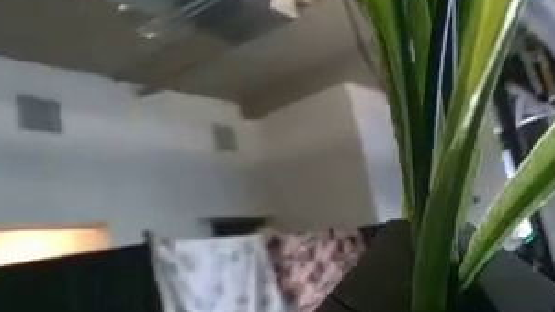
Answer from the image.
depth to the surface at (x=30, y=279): 2.67 meters
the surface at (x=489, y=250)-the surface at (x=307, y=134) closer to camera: The surface at (x=489, y=250)
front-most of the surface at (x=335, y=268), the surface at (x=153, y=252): The surface at (x=153, y=252)
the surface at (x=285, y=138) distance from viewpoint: 4.57 meters
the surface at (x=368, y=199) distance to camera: 3.99 meters
